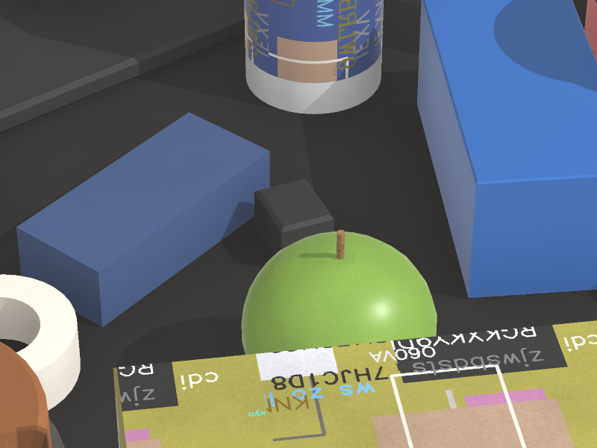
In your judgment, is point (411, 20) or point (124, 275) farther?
point (411, 20)

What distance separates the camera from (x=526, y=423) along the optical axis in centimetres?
45.4

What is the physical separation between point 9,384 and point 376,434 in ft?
0.314

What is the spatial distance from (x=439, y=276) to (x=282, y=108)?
12.1 cm

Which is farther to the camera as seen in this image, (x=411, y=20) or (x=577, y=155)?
(x=411, y=20)

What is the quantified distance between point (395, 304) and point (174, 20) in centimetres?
25.3

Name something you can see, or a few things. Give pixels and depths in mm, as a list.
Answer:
- block [144, 216]: 748 mm

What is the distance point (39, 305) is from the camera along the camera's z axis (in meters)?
0.718

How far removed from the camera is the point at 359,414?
17.99 inches

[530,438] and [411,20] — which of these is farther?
[411,20]

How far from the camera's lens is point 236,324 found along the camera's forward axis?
0.740 metres

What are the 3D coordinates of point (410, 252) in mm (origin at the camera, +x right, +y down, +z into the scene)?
(41, 11, 772)

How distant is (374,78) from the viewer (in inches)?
33.46

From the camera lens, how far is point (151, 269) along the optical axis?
748mm

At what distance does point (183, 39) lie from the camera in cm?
86.9

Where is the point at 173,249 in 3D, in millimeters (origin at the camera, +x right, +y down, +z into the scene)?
(-45, 9, 755)

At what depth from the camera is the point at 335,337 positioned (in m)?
0.661

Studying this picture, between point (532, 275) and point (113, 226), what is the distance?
150 millimetres
